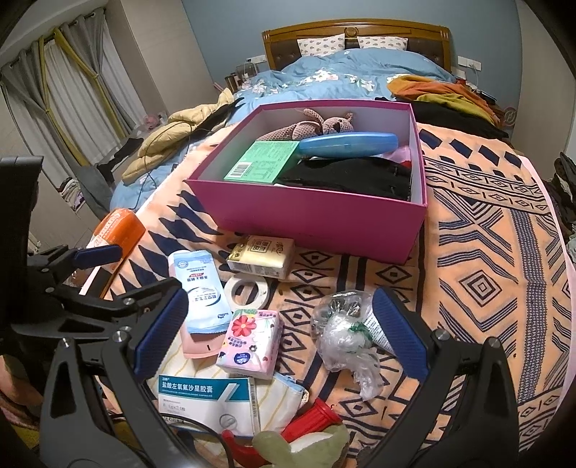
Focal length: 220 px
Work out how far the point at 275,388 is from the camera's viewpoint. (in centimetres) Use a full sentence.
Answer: From the viewpoint of this photo, the point at 275,388 is 16.8cm away.
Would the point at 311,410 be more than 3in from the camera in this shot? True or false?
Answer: True
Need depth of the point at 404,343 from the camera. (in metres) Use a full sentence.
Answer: Measured from the camera, the point at 404,343 is 0.074m away.
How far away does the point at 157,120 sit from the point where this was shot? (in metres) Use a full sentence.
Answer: The distance from the camera to the point at 157,120 is 1.996m.
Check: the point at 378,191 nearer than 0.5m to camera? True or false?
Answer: True
